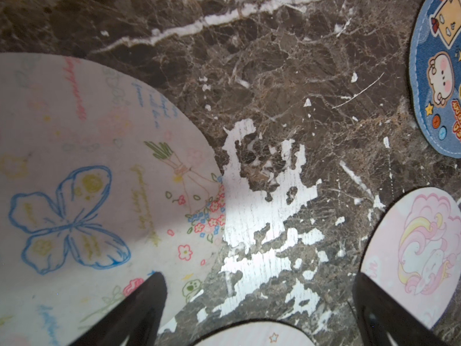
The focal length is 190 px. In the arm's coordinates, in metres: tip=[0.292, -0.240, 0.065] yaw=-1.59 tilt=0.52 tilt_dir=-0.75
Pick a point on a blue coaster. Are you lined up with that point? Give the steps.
Blue coaster: at (457, 25)
Where the gripper would land: (233, 236)
Gap right in the picture ≈ 0.242 m
Gap up in the picture ≈ 0.184 m
Picture right, in the arm's axes = (cos(yaw), sin(yaw)) = (cos(-1.59), sin(-1.59)) = (-0.019, -1.000)
Picture up, in the arm's axes = (-sin(yaw), cos(yaw)) = (1.000, -0.019)
Move = gap right * picture right + gap up * picture up = 0.242 * (-0.019, -1.000) + 0.184 * (1.000, -0.019) = (0.179, -0.245) m
Goal = tip + move = (0.292, -0.240) + (0.179, -0.245) = (0.471, -0.485) m
Length of the move = sqrt(0.179^2 + (-0.245)^2) = 0.303 m
Lined up (within 0.02 m)? 0.303 >= 0.02, so no
